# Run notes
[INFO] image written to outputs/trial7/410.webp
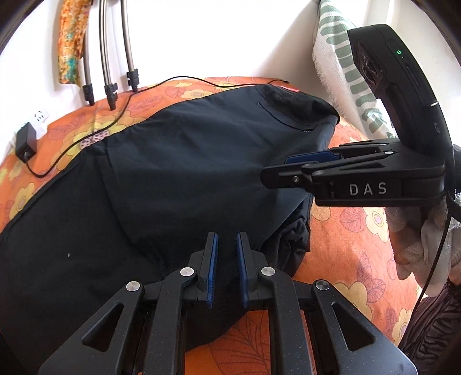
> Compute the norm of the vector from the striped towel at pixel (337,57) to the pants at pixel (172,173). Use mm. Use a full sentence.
The direct distance between the striped towel at pixel (337,57) and the pants at pixel (172,173) works out to 586 millimetres.
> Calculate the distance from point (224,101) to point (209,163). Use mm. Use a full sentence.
Measured point to point, point (224,101) and point (209,163) are 146 millimetres apart.
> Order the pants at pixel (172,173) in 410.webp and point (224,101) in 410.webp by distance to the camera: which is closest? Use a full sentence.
Of the pants at pixel (172,173) in 410.webp and point (224,101) in 410.webp, the lower depth value goes to the pants at pixel (172,173) in 410.webp.
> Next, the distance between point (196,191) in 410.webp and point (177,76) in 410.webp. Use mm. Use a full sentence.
As the crow flies, point (196,191) in 410.webp to point (177,76) in 410.webp is 366 millimetres.
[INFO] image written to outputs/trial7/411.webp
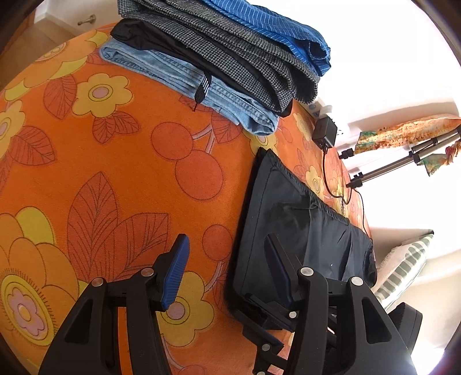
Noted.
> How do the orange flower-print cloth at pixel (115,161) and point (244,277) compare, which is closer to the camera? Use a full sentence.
Depth-wise, of the orange flower-print cloth at pixel (115,161) and point (244,277), the nearer is the orange flower-print cloth at pixel (115,161).
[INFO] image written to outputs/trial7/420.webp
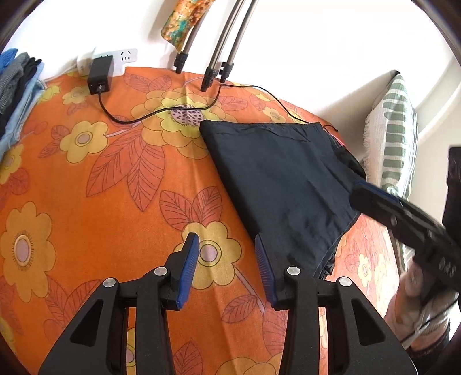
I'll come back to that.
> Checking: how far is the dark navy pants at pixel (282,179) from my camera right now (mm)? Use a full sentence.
The dark navy pants at pixel (282,179) sit 248 millimetres from the camera.
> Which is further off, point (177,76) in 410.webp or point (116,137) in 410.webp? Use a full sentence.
Depth comparison of point (177,76) in 410.webp and point (116,137) in 410.webp: the farther is point (177,76) in 410.webp.
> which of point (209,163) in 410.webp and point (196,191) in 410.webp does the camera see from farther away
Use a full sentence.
Between point (209,163) in 410.webp and point (196,191) in 410.webp, the more distant from the lens is point (209,163) in 410.webp.
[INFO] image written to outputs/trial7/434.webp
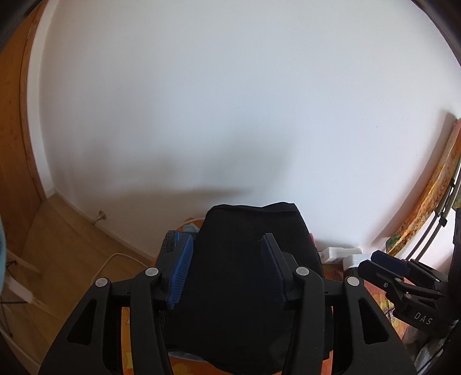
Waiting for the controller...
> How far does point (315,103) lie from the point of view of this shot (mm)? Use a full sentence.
Point (315,103) lies at roughly 256 millimetres from the camera.
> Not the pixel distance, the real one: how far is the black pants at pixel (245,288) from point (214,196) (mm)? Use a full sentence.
In the real scene, the black pants at pixel (245,288) and point (214,196) are separated by 267 millimetres, point to point.
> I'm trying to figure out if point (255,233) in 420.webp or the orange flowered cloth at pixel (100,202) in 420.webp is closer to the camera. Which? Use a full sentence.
Weighing point (255,233) in 420.webp against the orange flowered cloth at pixel (100,202) in 420.webp for camera distance, the nearer is the orange flowered cloth at pixel (100,202) in 420.webp.
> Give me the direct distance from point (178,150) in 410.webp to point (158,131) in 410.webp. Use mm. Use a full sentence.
The real-world distance between point (178,150) in 410.webp and point (158,131) in 410.webp is approximately 47 millimetres.
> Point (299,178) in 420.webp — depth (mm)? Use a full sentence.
The distance between the camera and point (299,178) in 420.webp comes out to 269 millimetres.
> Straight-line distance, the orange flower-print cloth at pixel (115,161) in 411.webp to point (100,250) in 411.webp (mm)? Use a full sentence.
Between the orange flower-print cloth at pixel (115,161) in 411.webp and point (100,250) in 411.webp, the distance is 71 millimetres.
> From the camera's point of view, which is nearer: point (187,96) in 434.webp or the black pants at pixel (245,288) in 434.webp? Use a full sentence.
Weighing point (187,96) in 434.webp against the black pants at pixel (245,288) in 434.webp for camera distance, the nearer is the black pants at pixel (245,288) in 434.webp.
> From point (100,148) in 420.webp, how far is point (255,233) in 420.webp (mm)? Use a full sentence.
Measured point to point, point (100,148) in 420.webp and point (255,233) in 420.webp are 209 millimetres apart.
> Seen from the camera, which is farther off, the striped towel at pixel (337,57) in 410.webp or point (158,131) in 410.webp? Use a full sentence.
Of the striped towel at pixel (337,57) in 410.webp and point (158,131) in 410.webp, the one sitting further away is the striped towel at pixel (337,57) in 410.webp.
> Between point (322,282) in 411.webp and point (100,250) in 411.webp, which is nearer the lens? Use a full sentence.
Looking at point (100,250) in 411.webp and point (322,282) in 411.webp, what sits nearer the lens is point (322,282) in 411.webp.
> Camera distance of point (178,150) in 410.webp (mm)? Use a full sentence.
The camera sees point (178,150) in 410.webp at a depth of 188 millimetres.
